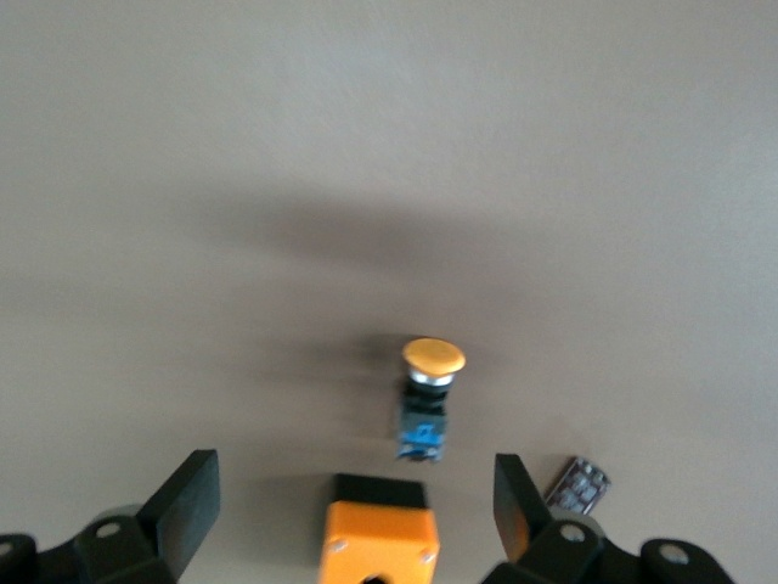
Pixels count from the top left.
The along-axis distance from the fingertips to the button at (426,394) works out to fourteen centimetres.
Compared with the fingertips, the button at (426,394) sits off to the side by three centimetres right.
